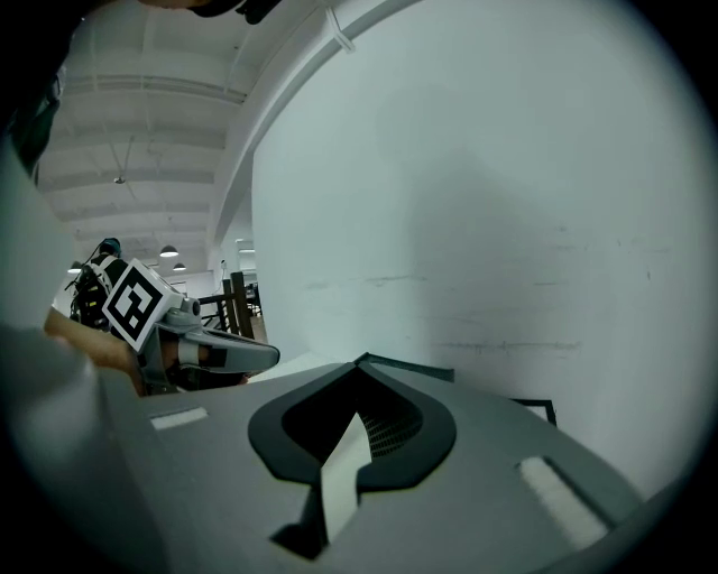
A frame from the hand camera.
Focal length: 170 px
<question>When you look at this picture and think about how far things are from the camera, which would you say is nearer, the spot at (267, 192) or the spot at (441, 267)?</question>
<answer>The spot at (441, 267)</answer>
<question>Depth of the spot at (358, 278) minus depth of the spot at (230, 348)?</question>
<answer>317 millimeters</answer>
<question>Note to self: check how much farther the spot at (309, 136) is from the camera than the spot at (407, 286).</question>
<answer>161 millimeters</answer>
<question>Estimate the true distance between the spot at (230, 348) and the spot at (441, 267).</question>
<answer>351 millimeters</answer>
